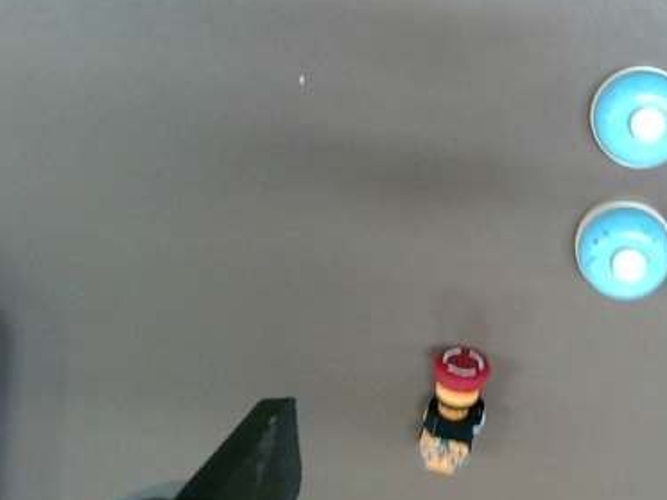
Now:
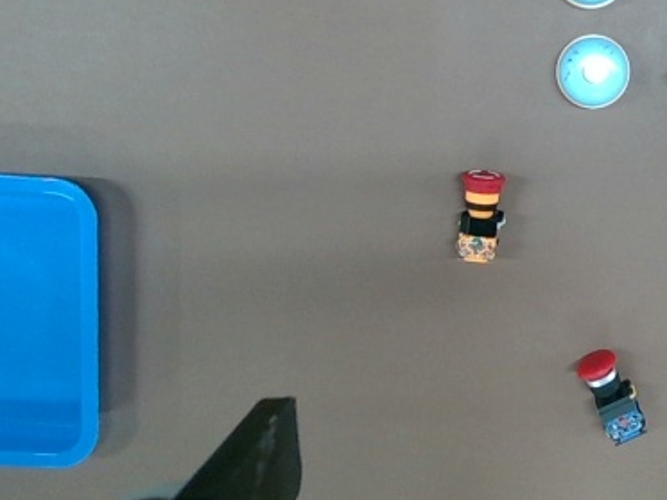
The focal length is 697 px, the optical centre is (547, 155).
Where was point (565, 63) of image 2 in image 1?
[588, 238]
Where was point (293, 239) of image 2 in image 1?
[210, 398]
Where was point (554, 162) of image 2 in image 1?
[557, 351]
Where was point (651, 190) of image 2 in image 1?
out of view
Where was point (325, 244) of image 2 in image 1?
hidden
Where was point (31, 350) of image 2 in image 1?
out of view
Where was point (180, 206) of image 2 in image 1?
[69, 340]
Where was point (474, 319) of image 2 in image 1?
out of view
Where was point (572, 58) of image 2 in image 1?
[599, 235]
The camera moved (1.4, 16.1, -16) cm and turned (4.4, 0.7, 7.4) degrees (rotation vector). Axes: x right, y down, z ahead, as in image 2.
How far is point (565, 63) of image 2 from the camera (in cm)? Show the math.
Match in image 1: (588, 238)
Lens distortion: small
With the camera's turn undone = (588, 238) rotated by (-4.4, -0.7, -7.4) degrees = (594, 287)
Shift in y = 287 - 63 = 224 px
Pixels from centre = 287 - 155 = 132 px
Depth = (focal length * move down - pixels from centre * move ahead) / shift = (697 * 16.1 - 132 * (-16)) / 224 = (11221.7 - (-2112)) / 224 = 13333.7 / 224 = 59.5 cm
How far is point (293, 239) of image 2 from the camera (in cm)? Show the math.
Match in image 1: (210, 398)
Lens distortion: small
With the camera's turn undone = (210, 398) rotated by (-4.4, -0.7, -7.4) degrees = (227, 506)
Shift in y = 506 - 239 = 267 px
Pixels from centre = 506 - 155 = 351 px
Depth = (focal length * move down - pixels from centre * move ahead) / shift = (697 * 16.1 - 351 * (-16)) / 267 = (11221.7 - (-5616)) / 267 = 16837.7 / 267 = 63.1 cm
